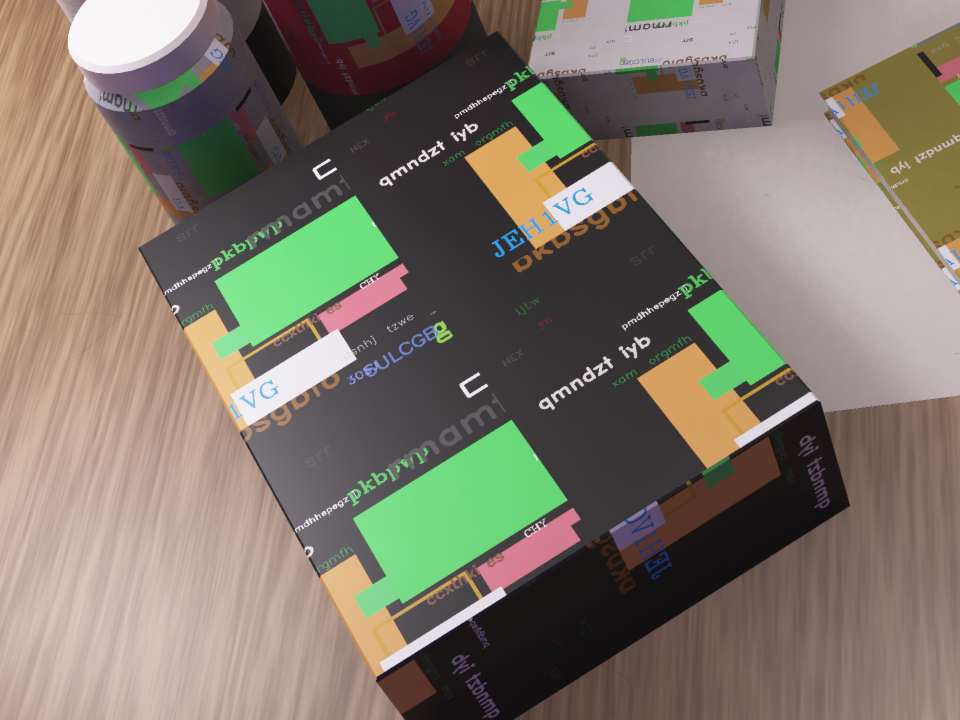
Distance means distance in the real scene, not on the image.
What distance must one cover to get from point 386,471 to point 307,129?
244 mm

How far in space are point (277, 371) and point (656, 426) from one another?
0.138 metres

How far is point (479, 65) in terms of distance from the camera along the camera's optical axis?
0.703 metres

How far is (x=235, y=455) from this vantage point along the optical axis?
0.709 meters

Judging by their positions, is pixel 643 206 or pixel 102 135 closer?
pixel 643 206

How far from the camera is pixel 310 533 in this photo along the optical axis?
0.598 meters

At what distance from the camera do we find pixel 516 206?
655 mm

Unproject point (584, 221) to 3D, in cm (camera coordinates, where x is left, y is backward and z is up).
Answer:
(-3.5, -64.1, 4.7)

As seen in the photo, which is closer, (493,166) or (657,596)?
(657,596)

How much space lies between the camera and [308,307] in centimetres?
65.6

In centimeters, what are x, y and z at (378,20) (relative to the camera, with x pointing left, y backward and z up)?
(3.8, -71.6, 12.8)

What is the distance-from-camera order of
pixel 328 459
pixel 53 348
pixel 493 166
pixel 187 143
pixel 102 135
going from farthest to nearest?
1. pixel 102 135
2. pixel 53 348
3. pixel 187 143
4. pixel 493 166
5. pixel 328 459

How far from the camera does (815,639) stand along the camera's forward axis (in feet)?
1.946

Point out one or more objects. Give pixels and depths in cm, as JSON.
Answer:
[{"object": "box", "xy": [492, 389], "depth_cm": 61.1}]

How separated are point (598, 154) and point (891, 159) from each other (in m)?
0.109

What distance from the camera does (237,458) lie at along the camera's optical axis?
0.708 meters

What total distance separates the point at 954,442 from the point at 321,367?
0.691ft

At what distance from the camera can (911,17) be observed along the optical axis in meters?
0.736
